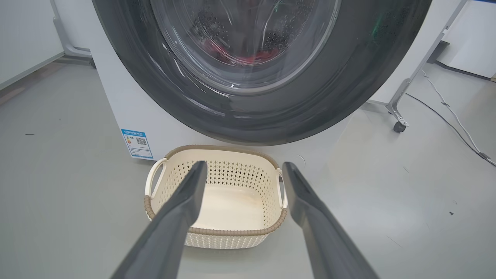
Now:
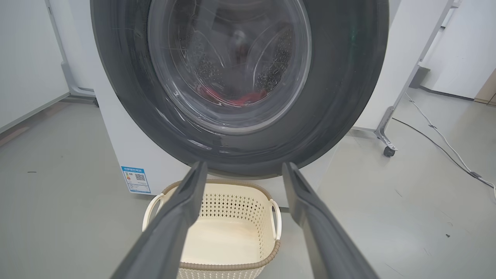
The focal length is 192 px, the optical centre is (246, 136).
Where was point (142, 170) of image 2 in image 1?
[143, 134]
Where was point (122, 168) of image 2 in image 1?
[122, 131]
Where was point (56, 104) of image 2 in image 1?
[51, 64]
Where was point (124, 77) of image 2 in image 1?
[118, 24]
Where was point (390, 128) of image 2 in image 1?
[402, 103]
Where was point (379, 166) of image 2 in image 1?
[388, 141]
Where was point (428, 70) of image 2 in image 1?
[447, 44]
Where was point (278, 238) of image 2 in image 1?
[285, 206]
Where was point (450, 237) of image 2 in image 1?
[453, 215]
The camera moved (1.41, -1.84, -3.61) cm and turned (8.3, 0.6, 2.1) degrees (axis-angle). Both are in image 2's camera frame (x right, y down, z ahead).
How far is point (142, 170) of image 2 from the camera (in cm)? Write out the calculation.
In image 1: (143, 134)
Lens distortion: small
Without the rotation = (143, 134) rotated by (-8.3, -0.6, -2.1) degrees = (140, 166)
Shift in y = 166 - 170 = -4 px, too small to triangulate
Depth ~ 53.1 cm
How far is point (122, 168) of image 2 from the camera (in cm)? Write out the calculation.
In image 1: (122, 131)
Lens distortion: small
Without the rotation = (122, 131) rotated by (-8.3, -0.6, -2.1) degrees = (118, 164)
Shift in x = 118 - 122 = -4 px, too small to triangulate
Depth ~ 53.0 cm
